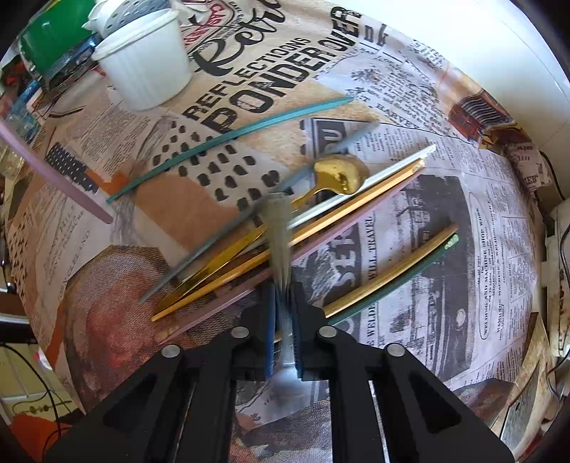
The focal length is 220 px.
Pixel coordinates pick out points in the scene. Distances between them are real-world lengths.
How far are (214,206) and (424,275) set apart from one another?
153 millimetres

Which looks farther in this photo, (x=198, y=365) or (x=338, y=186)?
(x=338, y=186)

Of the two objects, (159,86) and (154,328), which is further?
(159,86)

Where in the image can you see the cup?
(142, 60)

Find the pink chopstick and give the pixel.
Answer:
(53, 178)

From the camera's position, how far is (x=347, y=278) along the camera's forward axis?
0.128 metres

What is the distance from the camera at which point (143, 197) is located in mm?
145

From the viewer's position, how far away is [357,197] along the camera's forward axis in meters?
0.138

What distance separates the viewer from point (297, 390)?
0.110 metres

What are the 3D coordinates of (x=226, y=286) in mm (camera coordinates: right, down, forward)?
(-32, 31, 128)

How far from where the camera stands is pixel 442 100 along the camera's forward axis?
0.187 metres

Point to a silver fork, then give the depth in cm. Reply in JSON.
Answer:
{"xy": [278, 235], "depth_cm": 12.5}

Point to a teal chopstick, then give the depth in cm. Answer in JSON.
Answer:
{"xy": [231, 136], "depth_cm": 15.6}

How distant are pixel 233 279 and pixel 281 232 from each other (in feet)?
0.132

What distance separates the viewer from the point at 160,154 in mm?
155

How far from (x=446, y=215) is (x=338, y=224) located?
0.097 metres

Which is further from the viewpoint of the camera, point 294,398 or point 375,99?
point 375,99

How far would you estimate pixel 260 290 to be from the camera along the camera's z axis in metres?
0.126

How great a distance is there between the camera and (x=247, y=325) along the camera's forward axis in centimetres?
8.2

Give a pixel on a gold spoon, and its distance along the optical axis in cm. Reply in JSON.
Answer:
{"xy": [338, 174], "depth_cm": 13.6}

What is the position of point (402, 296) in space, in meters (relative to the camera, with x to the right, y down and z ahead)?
(0.081, 0.040, 0.125)

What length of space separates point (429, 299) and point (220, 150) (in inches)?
7.41
